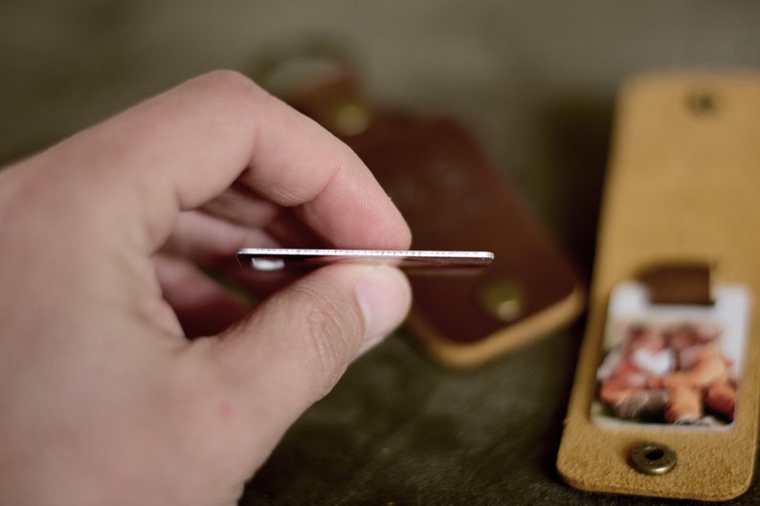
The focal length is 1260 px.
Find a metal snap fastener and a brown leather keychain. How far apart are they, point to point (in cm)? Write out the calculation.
Metal snap fastener: at (502, 299), depth ≈ 28.2 cm
Brown leather keychain: at (456, 221), depth ≈ 29.7 cm
Offset across the image ≈ 2.0 cm
Depth offset = 29.7 - 28.2 = 1.5 cm
Straight-line distance = sqrt(offset across the image^2 + depth offset^2) = sqrt(2.0^2 + 1.5^2) = 2.5 cm
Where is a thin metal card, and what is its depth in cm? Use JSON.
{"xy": [364, 255], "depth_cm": 24.4}
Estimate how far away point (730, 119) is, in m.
0.31
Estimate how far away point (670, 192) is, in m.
0.30
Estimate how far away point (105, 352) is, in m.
0.21
